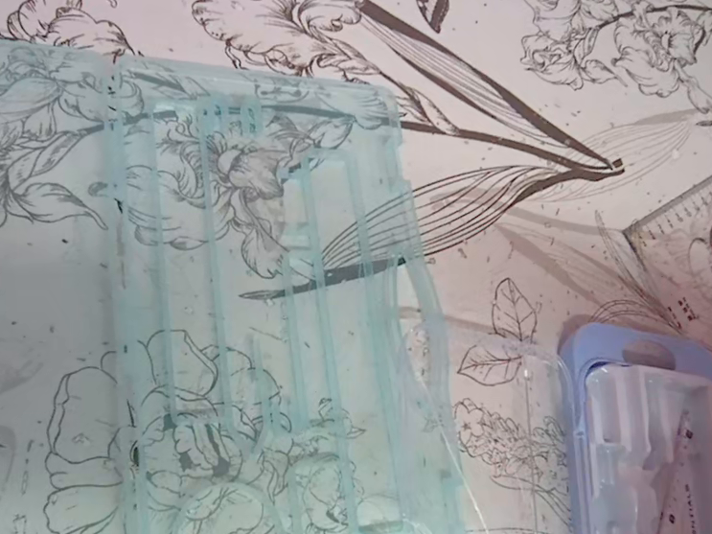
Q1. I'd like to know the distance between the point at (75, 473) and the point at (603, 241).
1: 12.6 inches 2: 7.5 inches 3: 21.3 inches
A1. 1: 12.6 inches

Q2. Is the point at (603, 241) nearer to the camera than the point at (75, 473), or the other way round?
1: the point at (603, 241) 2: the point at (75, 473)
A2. 2: the point at (75, 473)

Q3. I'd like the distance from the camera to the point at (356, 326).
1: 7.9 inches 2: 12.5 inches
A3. 2: 12.5 inches

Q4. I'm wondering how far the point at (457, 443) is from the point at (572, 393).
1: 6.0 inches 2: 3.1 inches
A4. 2: 3.1 inches

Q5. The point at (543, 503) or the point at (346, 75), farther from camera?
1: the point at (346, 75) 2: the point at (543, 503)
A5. 1: the point at (346, 75)

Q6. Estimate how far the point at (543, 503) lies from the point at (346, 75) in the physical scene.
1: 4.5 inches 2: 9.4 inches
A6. 2: 9.4 inches

